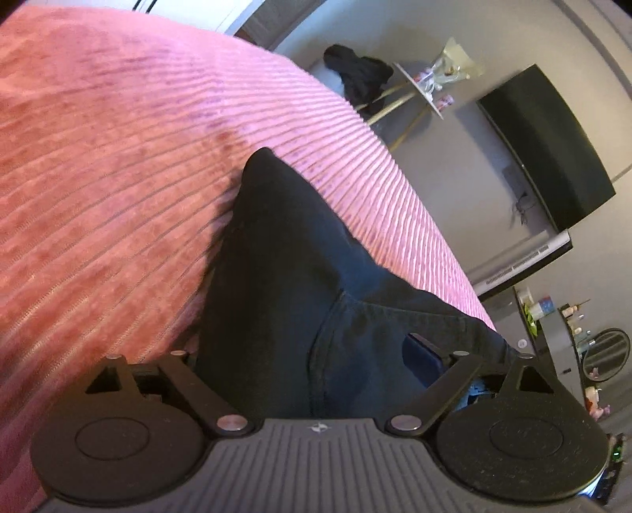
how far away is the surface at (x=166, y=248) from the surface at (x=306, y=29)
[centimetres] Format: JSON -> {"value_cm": 269.0}
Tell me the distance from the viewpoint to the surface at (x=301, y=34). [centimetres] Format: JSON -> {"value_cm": 193.1}
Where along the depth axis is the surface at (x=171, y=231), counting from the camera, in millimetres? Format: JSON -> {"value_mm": 149}
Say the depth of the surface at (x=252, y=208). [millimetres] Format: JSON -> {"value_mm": 178}
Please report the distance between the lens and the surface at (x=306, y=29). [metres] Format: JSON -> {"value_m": 1.899}
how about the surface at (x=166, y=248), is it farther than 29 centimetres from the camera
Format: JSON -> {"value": false}
